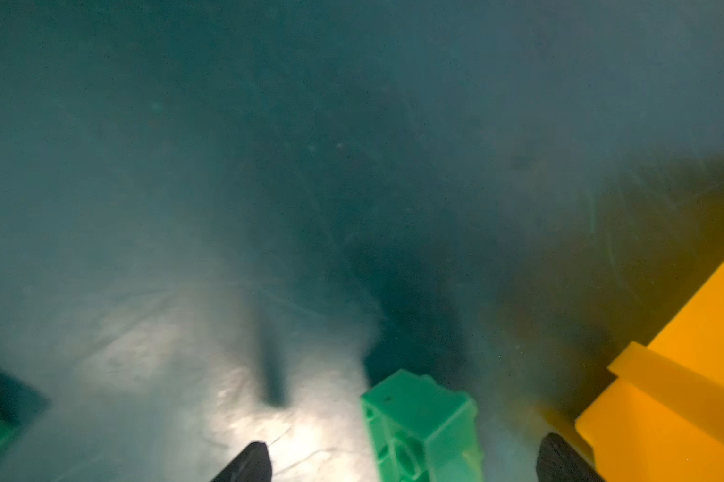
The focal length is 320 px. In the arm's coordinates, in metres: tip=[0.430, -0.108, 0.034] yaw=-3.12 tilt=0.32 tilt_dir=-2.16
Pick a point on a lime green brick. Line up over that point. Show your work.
Lime green brick: at (419, 419)
Spot straight below the gripper: (397, 444)
Gap right in the image ≈ 0.006 m
Gap up in the image ≈ 0.007 m
Image right, in the arm's axes = (cos(yaw), sin(yaw)) = (cos(-3.12), sin(-3.12)) = (-1.000, -0.022)
Image up, in the arm's axes = (-sin(yaw), cos(yaw)) = (0.022, -1.000)
Move = gap right × image right + gap up × image up = 0.006 × (-1.000, -0.022) + 0.007 × (0.022, -1.000) = (-0.006, -0.007) m
Target = tip + move = (0.430, -0.108) + (-0.006, -0.007) = (0.424, -0.115) m
Distance to move = √((-0.006)² + (-0.007)²) = 0.009 m
Lined up before moving (within 0.02 m)? 0.009 < 0.02, so yes
